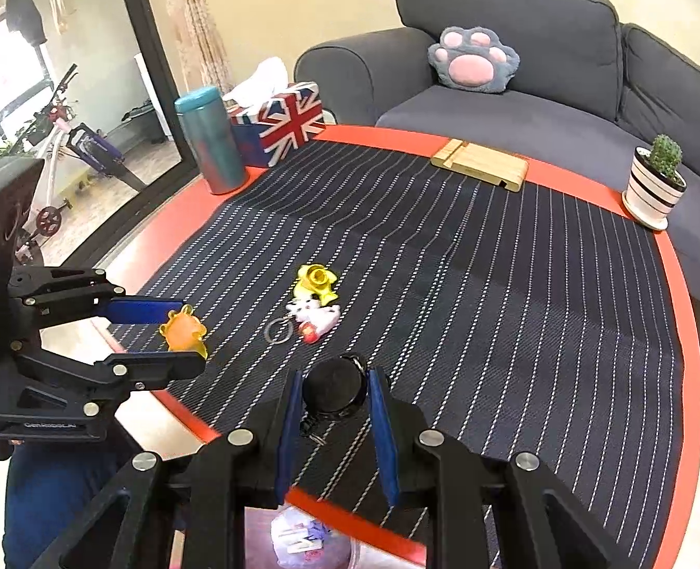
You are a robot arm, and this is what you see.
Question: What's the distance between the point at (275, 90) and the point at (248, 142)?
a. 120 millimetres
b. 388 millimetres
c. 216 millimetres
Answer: a

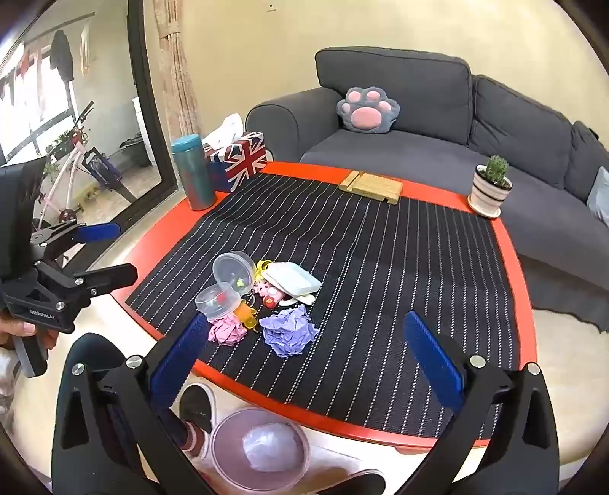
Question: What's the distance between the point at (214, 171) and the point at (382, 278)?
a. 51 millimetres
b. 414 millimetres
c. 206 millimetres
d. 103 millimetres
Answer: b

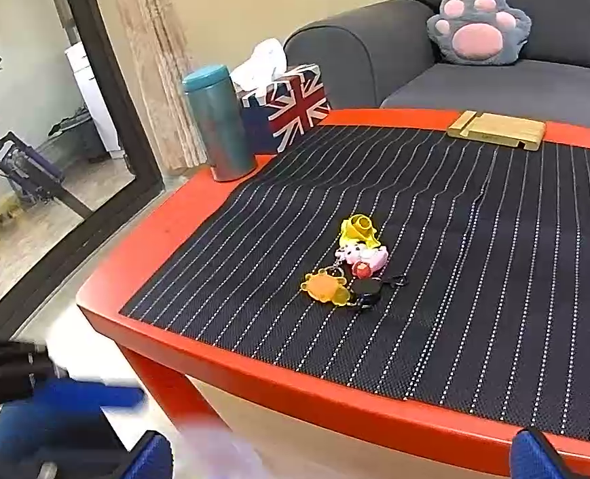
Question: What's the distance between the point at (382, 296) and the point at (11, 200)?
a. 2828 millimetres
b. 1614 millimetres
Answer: a

